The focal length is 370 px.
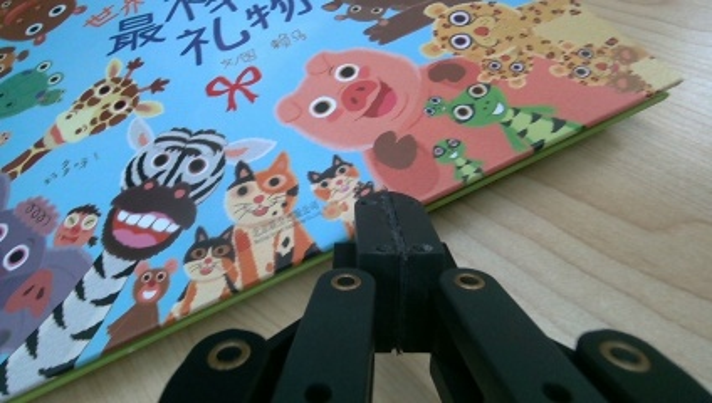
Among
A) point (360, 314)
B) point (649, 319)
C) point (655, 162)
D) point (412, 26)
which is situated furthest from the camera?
point (412, 26)

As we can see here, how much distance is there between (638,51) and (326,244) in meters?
0.12

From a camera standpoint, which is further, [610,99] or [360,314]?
[610,99]

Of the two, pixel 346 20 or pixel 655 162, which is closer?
pixel 655 162

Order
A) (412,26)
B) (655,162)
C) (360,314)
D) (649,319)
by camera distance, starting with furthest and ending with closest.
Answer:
(412,26)
(655,162)
(649,319)
(360,314)

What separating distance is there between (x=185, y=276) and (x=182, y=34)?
0.12 metres

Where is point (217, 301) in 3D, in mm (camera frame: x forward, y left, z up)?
(105, 40, -29)

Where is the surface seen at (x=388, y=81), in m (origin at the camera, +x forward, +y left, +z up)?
(0.135, -0.012, 0.044)

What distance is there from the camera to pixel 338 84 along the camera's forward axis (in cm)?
13.8

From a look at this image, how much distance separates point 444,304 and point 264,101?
106mm

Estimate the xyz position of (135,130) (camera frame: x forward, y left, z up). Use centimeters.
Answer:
(14.3, 8.7, 2.8)

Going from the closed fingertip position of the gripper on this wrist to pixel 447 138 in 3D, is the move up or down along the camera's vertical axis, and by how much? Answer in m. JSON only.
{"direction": "up", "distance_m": 0.027}

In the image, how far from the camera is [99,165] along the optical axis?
0.14 meters

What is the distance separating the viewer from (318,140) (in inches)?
4.98

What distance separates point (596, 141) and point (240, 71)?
0.14 m

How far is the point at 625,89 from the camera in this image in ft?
0.39

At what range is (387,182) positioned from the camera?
0.11 m

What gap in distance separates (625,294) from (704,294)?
2.0 cm

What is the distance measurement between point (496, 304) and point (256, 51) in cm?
13.9

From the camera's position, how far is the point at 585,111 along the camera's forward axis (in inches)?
4.58

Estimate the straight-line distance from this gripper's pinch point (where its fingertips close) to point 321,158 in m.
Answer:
0.03

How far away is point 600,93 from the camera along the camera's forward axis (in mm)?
119

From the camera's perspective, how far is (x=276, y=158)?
126mm

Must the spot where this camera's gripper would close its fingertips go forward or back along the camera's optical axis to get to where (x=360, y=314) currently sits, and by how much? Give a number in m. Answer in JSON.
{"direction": "back", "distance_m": 0.054}

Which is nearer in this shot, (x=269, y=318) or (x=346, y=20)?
(x=269, y=318)

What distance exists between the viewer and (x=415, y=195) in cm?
10.4

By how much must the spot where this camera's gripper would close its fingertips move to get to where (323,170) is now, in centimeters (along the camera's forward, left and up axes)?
(0.8, 1.9, 1.7)
